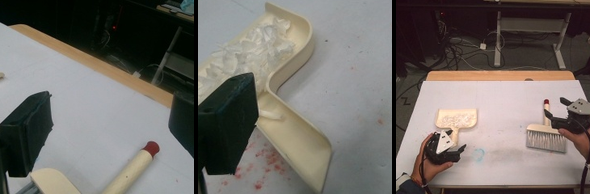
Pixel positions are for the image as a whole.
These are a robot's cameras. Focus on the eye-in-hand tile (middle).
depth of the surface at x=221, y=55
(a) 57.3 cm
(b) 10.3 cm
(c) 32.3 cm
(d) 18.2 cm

(d)

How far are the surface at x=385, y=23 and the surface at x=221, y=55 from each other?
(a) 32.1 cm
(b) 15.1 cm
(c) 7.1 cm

(b)

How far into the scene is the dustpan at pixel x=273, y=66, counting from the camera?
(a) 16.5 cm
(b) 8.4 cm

(a)

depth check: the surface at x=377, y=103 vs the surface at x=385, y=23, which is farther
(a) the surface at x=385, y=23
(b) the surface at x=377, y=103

(a)

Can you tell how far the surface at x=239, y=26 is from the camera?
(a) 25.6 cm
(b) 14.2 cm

(a)

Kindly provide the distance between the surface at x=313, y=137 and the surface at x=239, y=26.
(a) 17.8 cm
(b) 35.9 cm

(a)

